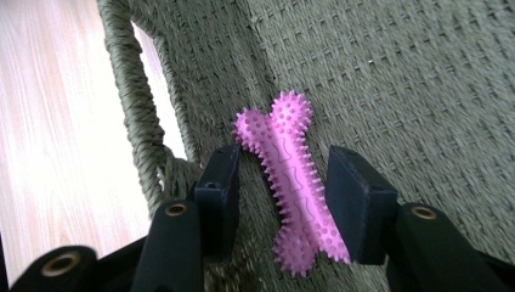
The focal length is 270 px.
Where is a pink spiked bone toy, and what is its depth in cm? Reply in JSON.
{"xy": [271, 134], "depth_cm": 17.6}
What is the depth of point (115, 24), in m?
0.111
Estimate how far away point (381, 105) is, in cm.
19.3
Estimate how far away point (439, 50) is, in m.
0.189
